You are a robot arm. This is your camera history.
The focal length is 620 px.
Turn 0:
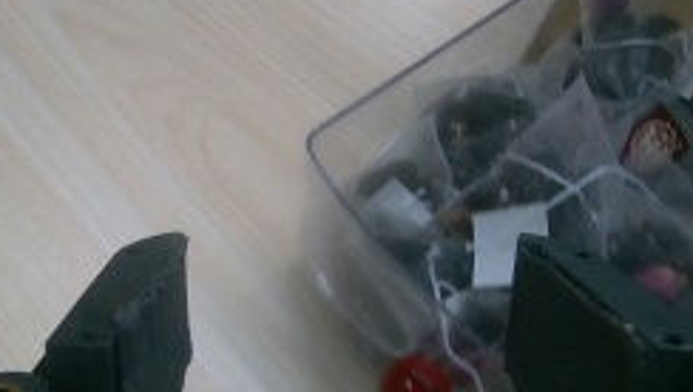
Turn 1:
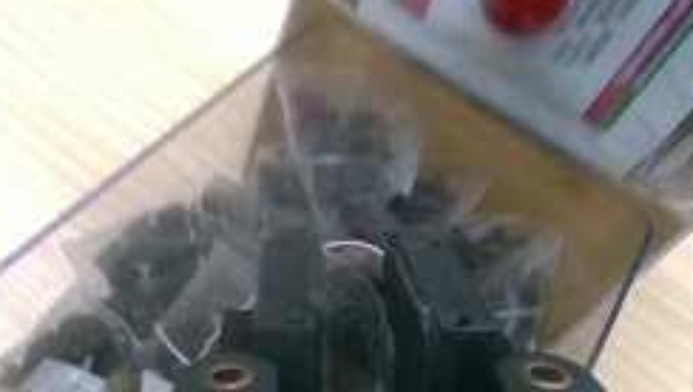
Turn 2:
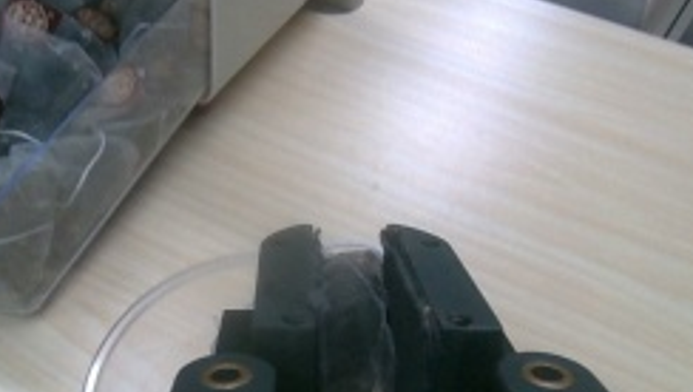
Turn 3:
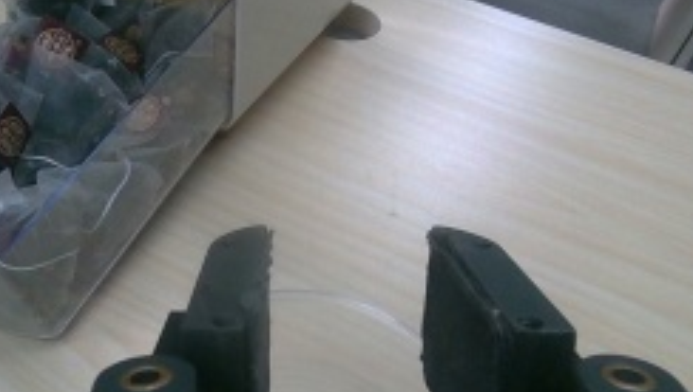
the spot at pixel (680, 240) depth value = 310 millimetres.
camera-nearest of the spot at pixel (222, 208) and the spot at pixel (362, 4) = The spot at pixel (222, 208).
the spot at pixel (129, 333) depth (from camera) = 222 millimetres.
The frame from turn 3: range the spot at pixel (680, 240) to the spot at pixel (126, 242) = 257 millimetres.
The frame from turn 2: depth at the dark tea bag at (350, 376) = 89 millimetres.
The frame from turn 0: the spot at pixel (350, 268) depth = 162 millimetres.
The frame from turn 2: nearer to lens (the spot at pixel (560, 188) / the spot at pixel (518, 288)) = The spot at pixel (518, 288).
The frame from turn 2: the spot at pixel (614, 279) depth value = 274 millimetres.
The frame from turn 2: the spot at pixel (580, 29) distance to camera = 412 millimetres.
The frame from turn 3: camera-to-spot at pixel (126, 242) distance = 232 millimetres.
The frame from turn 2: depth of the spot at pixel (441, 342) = 77 millimetres.
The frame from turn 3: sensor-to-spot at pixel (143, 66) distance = 258 millimetres.
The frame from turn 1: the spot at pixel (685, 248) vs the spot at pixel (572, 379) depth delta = 264 millimetres.
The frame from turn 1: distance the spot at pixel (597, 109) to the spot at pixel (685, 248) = 230 millimetres.
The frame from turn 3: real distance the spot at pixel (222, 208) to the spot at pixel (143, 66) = 69 millimetres.
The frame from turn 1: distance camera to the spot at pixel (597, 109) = 145 millimetres.
